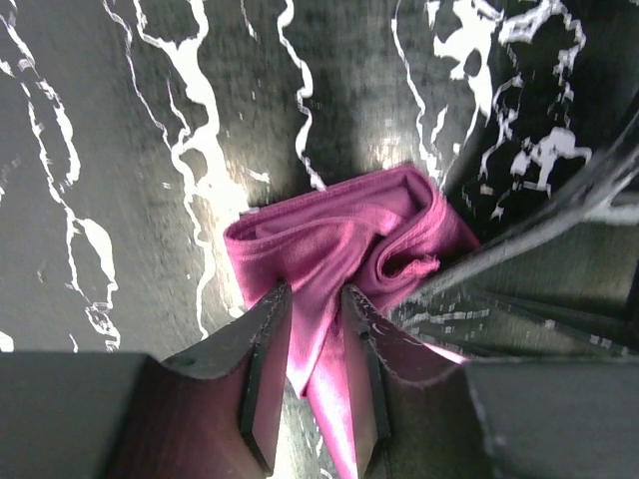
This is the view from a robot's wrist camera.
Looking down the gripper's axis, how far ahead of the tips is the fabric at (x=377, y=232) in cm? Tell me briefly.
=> Looks like 1.4 cm.
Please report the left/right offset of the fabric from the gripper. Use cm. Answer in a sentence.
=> I'd say 2.3 cm right.
